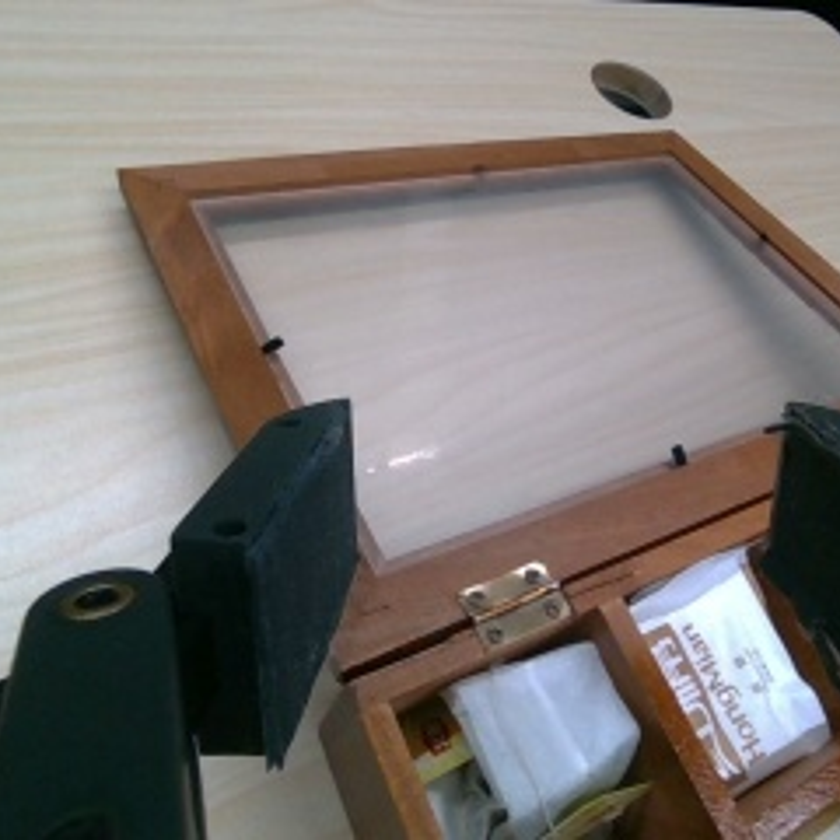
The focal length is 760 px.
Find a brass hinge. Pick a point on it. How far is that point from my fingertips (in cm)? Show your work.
Where the fingertips would meet: at (573, 463), depth ≈ 11.2 cm
Brass hinge: at (516, 603), depth ≈ 17.6 cm
Forward = object depth - fingertip depth = 17.6 - 11.2 = 6.4 cm
Right of the fingertips ≈ -0.7 cm
Down from the fingertips ≈ 3.6 cm
Straight-line distance = √(forward² + right² + down²) = √(6.4² + (-0.7)² + 3.6²) = 7.4 cm
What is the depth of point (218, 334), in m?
0.215
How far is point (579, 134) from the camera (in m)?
0.381
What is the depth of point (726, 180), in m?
0.356
